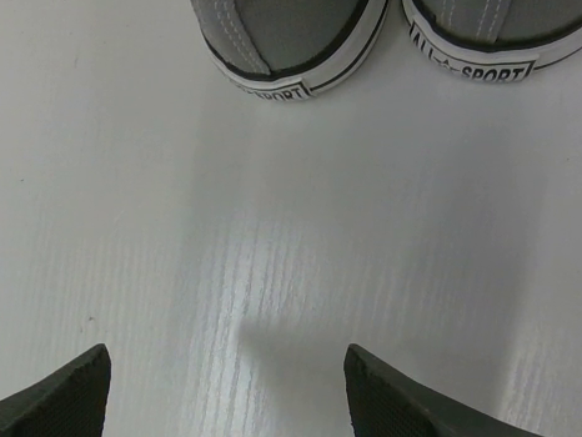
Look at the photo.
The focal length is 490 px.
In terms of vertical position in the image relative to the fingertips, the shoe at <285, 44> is further up.
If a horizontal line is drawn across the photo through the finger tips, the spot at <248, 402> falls below it.
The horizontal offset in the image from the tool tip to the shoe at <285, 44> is 19 mm to the right.
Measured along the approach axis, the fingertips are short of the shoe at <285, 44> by 69 mm.
